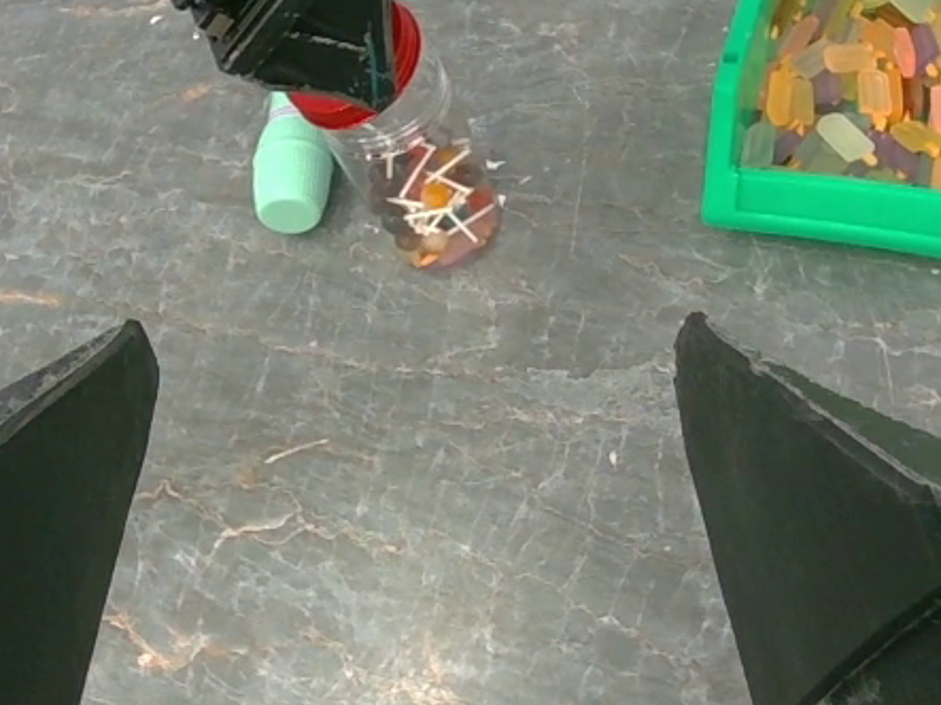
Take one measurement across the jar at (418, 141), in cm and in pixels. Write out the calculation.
Real size ~ 6.1 cm
Endpoints: (354, 185), (461, 112)
Apparent size = sqrt((461 - 354)**2 + (185 - 112)**2) = 130 px
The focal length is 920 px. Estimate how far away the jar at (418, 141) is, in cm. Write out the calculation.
Distance from the camera = focal length * real size / apparent size = 920 * 6.1 / 130 = 43.2 cm
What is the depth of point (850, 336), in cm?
41.0
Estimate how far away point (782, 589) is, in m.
0.105
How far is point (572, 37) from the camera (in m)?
0.556
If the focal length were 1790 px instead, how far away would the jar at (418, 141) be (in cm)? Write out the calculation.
Distance from the camera = focal length * real size / apparent size = 1790 * 6.1 / 130 = 84.0 cm
